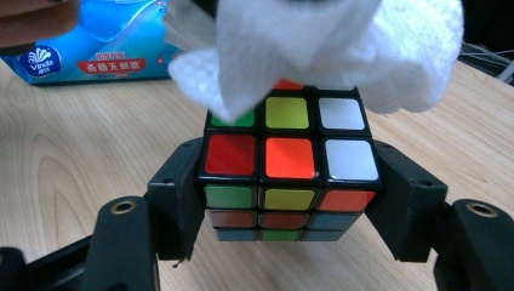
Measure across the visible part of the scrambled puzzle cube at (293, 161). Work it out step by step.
Actual size ≈ 5.4 cm
Opposite edges: (200, 161), (376, 161)
Size in the image = 376 − 200 = 176 px
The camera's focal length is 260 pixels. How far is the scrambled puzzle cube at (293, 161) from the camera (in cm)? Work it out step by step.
Distance from the camera = focal length × actual size ÷ size in the image = 260 × 5.4 ÷ 176 = 8.0 cm
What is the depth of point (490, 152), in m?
0.249
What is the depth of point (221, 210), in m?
0.090
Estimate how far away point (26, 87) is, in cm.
25.8
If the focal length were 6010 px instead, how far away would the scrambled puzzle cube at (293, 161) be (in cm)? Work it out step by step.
Distance from the camera = focal length × actual size ÷ size in the image = 6010 × 5.4 ÷ 176 = 184.4 cm
